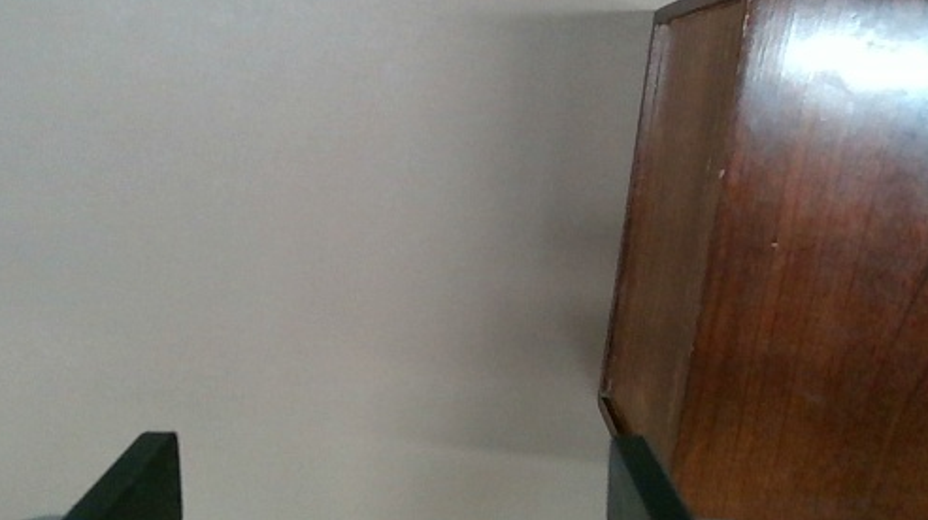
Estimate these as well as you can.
* **the brown table cover at (859, 285) L-R distance from jaws:** Right by 253 millimeters.
* **end effector approach distance the brown table cover at (859, 285):** 258 millimeters.
